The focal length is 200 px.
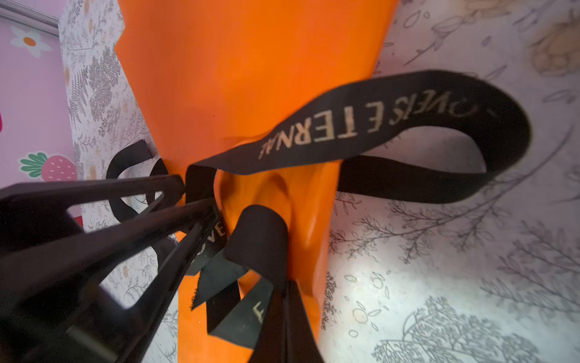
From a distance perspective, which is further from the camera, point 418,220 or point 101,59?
point 101,59

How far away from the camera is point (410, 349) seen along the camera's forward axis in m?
0.118

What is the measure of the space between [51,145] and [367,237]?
0.715m

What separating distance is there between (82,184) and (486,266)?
21.1cm

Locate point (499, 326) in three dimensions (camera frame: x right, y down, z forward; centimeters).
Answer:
(10.1, 6.7, 9.7)

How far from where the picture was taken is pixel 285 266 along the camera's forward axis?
89mm

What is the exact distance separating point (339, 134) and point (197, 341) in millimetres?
216

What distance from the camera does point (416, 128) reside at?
11.0 cm

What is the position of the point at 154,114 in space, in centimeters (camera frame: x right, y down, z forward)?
(-13.2, -5.8, 20.3)

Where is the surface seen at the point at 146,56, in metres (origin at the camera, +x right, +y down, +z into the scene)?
(-0.130, -0.104, 0.189)

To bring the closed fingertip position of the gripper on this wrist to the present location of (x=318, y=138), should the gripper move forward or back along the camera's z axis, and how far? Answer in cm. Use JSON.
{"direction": "back", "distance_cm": 1.8}

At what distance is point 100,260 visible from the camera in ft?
0.246

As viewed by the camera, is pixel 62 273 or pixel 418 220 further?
pixel 418 220

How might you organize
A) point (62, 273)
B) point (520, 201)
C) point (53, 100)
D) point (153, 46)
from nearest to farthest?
point (62, 273) → point (520, 201) → point (153, 46) → point (53, 100)

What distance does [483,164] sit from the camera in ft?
0.316

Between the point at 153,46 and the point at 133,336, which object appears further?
the point at 153,46

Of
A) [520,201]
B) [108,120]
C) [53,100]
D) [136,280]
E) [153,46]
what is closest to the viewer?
[520,201]

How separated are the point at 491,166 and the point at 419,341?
0.096m

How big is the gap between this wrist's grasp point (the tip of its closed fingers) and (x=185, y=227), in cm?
6.1

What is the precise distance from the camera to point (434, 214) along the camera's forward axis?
10.8 cm

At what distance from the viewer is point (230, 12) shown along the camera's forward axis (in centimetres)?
13.0

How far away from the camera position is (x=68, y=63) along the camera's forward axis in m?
0.447

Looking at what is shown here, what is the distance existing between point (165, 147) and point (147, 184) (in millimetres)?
86

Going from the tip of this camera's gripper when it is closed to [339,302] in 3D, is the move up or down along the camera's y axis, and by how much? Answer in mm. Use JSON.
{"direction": "down", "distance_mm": 30}

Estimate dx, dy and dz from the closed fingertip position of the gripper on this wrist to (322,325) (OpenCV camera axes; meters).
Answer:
(0.027, 0.051, 0.053)

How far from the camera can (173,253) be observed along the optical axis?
0.365ft

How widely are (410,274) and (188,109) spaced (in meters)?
0.194
